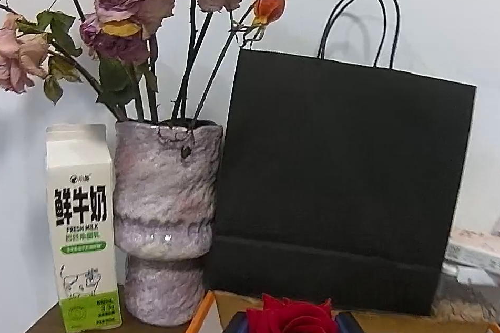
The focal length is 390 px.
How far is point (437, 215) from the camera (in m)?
0.394
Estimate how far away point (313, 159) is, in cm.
39.5
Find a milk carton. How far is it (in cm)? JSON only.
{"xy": [83, 227], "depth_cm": 37.3}
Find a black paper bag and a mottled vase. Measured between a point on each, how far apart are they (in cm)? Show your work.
Black paper bag: at (344, 190), depth: about 40.1 cm
Mottled vase: at (165, 211), depth: about 39.3 cm
Gap across the image: about 18.6 cm
Depth gap = 40.1 - 39.3 = 0.8 cm
Total distance = sqrt(gap across the image^2 + depth gap^2) = sqrt(18.6^2 + 0.8^2) = 18.6 cm
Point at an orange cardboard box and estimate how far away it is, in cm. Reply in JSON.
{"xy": [202, 321], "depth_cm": 35.5}
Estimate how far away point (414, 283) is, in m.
0.417
